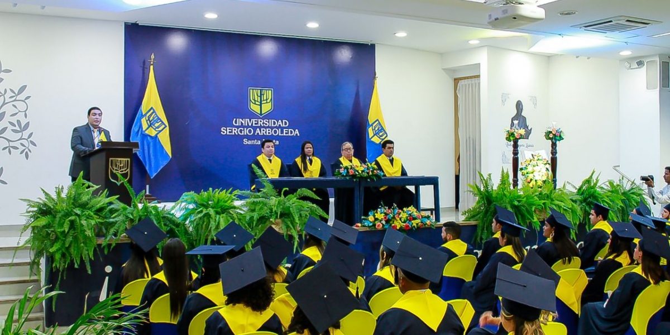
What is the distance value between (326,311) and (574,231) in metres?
5.37

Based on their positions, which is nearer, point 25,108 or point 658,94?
point 25,108

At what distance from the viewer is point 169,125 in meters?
9.93

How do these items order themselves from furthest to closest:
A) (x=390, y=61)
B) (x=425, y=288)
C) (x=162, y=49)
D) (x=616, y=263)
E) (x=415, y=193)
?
(x=390, y=61)
(x=162, y=49)
(x=415, y=193)
(x=616, y=263)
(x=425, y=288)

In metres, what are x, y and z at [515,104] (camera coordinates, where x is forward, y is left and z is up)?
(12.48, -3.67, 1.29)

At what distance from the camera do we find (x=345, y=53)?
37.4 ft

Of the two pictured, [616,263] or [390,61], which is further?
[390,61]

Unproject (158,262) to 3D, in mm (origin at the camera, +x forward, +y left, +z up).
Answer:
(4066, 1175, -629)

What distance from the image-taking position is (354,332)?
115 inches

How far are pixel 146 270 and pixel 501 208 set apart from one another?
3.05 m

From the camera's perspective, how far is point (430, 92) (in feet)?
41.0

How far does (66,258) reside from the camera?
16.2 feet

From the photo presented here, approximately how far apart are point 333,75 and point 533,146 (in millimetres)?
4686

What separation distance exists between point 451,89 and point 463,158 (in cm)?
147

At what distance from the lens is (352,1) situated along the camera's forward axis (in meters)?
7.36

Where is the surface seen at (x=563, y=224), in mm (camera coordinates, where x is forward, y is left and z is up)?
(5031, -1880, -471)

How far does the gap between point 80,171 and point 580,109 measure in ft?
32.6

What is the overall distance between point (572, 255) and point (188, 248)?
322 centimetres

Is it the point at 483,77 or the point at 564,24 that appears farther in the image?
the point at 483,77

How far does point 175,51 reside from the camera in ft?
32.8

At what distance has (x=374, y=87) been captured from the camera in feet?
37.9

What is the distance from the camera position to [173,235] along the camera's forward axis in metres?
5.37

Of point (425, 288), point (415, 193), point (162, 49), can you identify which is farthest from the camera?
point (162, 49)
